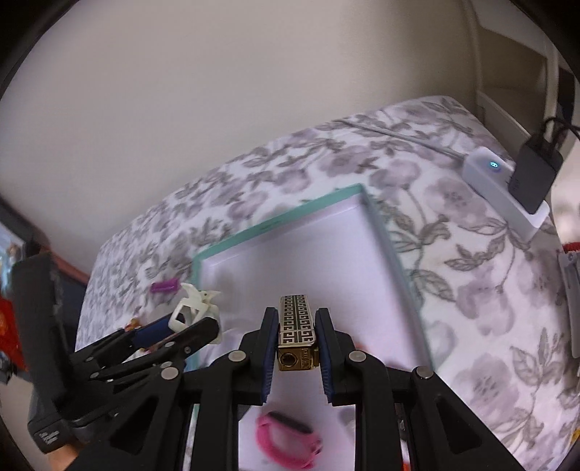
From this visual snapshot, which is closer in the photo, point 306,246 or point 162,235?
point 306,246

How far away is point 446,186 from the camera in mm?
203

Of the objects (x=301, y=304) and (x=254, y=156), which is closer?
(x=301, y=304)

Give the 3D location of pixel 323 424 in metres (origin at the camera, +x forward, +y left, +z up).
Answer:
(0.153, -0.026, -0.147)

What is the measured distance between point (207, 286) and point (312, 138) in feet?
0.935

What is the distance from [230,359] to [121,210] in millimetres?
735

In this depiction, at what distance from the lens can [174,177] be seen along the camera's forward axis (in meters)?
0.463

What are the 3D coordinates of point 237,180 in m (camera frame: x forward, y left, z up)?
(0.371, 0.100, 0.132)

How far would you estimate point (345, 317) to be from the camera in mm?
192

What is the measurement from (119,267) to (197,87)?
505mm

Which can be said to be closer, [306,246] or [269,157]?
[306,246]

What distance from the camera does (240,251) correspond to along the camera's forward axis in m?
0.282

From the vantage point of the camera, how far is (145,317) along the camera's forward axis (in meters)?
0.329

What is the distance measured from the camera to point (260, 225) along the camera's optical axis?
0.254 meters

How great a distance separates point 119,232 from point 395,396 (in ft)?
2.877

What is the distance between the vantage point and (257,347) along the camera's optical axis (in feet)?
0.278

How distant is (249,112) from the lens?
346 millimetres
